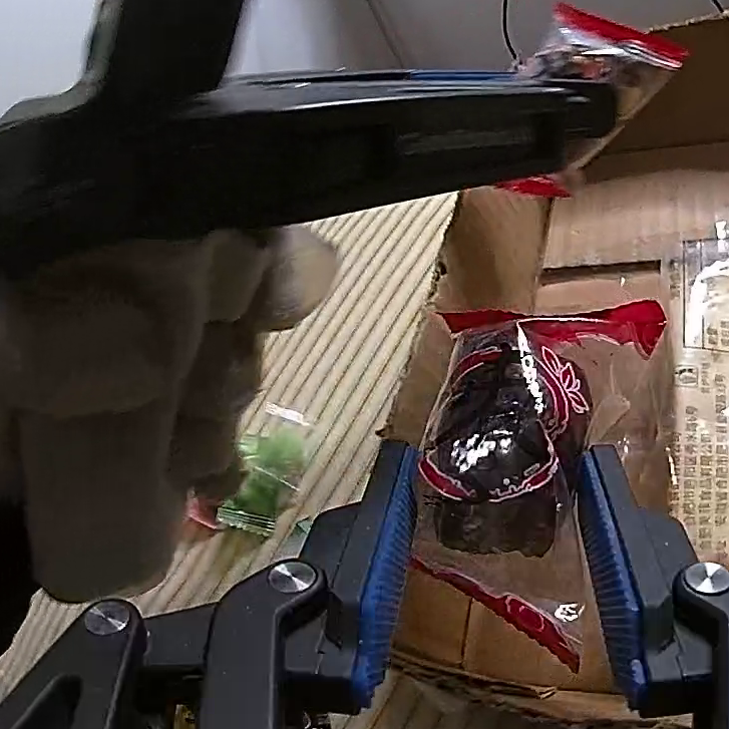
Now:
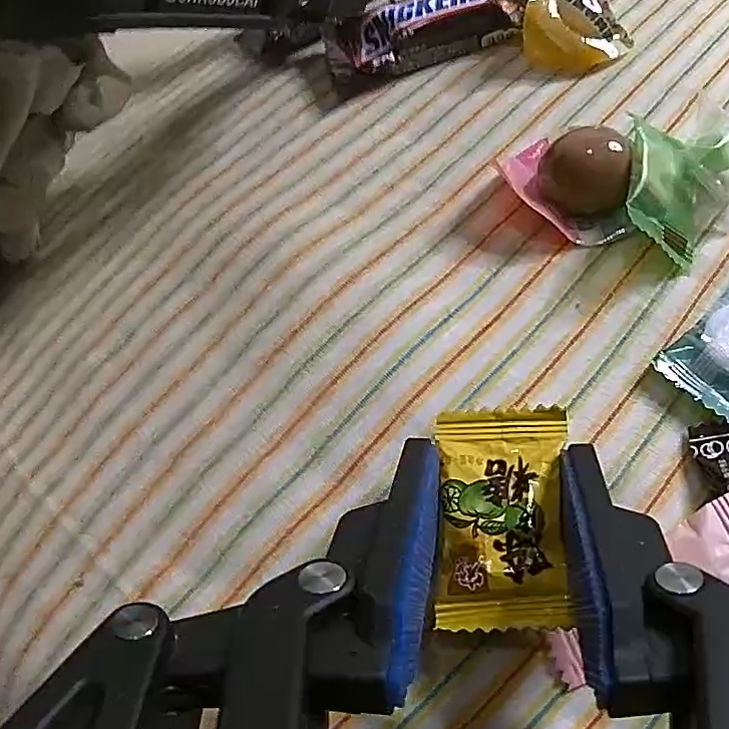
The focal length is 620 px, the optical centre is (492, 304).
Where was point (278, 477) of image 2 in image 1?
hidden
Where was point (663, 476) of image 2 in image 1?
hidden
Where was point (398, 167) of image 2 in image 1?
hidden
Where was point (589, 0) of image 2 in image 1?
hidden
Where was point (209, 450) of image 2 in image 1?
hidden
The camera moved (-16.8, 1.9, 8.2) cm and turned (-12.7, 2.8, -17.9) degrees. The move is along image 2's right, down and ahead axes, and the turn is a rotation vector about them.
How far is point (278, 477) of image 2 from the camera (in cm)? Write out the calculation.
Match in image 1: hidden, so can't triangulate
Depth: about 13.5 cm
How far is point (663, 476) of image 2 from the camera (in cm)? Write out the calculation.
Match in image 1: hidden, so can't triangulate
Depth: about 12.7 cm
